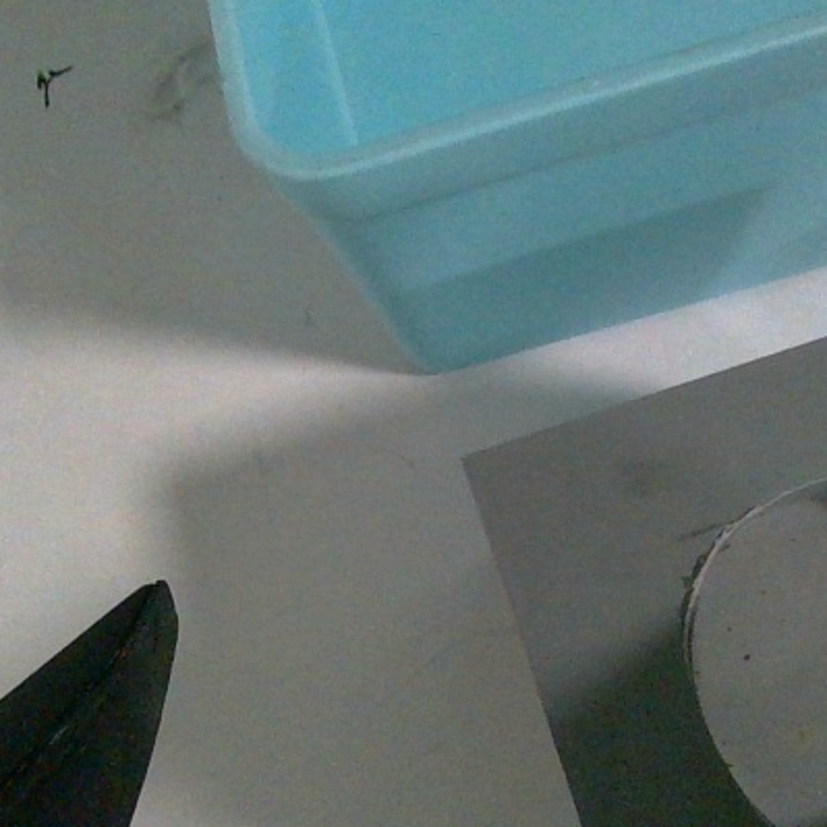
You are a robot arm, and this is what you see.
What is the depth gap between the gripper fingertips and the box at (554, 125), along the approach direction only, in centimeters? 4.1 cm along the approach axis.
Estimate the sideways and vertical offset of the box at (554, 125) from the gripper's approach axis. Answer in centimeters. Shift 1.0 cm to the right and 4.7 cm up.
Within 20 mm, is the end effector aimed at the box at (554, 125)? no
